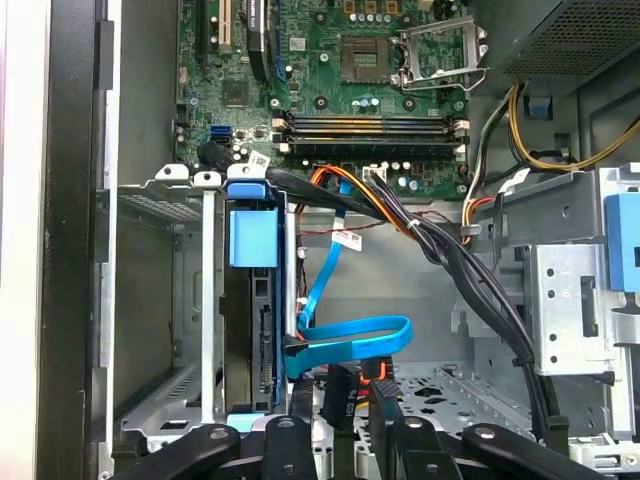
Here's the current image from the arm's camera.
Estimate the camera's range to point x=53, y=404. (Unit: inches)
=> That's 6.2 inches.
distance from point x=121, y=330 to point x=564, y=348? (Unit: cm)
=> Around 23.2 centimetres.
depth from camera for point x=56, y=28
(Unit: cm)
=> About 16.8 centimetres from the camera.
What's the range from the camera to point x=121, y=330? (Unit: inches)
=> Maybe 8.9 inches.
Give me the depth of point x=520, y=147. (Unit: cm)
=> The depth is 30.7 centimetres.
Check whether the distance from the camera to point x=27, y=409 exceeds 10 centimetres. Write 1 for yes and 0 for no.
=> 1
